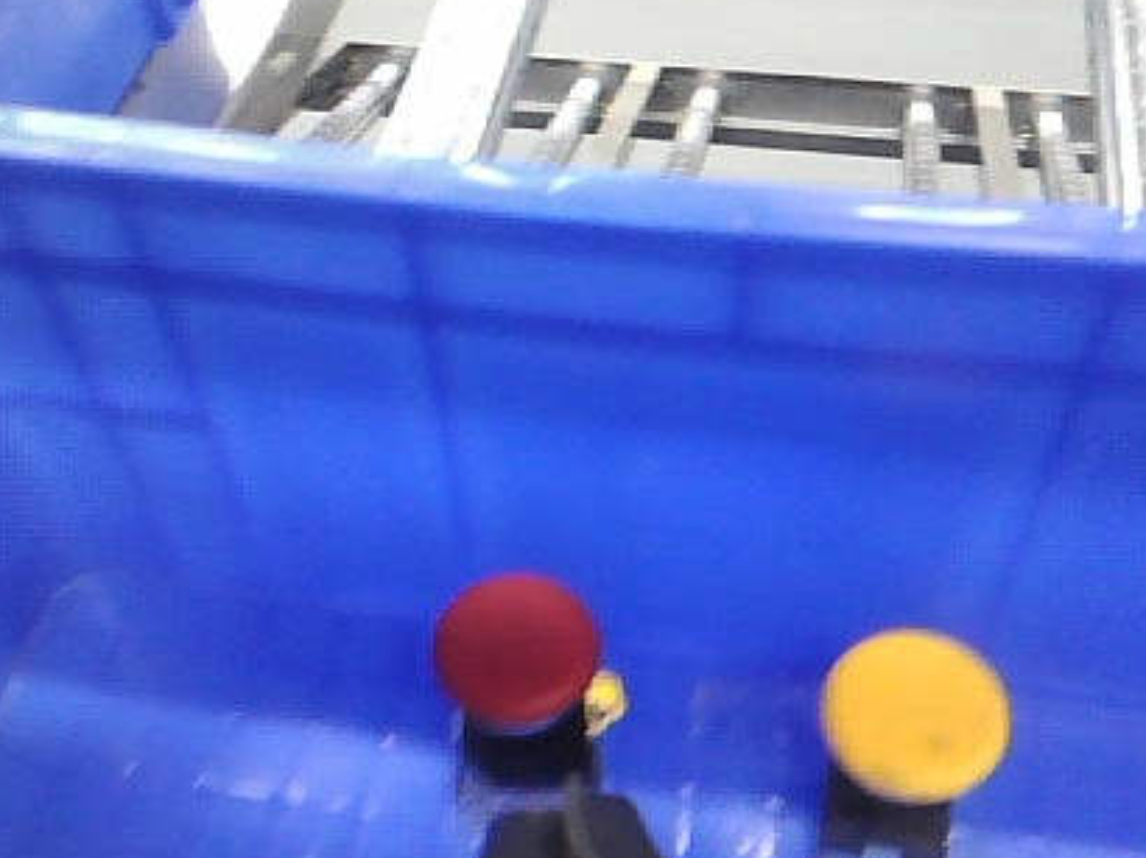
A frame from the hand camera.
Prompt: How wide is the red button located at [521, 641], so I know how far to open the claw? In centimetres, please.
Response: 3.7 cm

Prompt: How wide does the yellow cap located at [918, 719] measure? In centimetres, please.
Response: 3.8 cm

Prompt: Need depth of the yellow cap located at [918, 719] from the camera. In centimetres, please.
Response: 28.5 cm

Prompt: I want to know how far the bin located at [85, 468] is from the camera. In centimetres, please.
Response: 36.7 cm

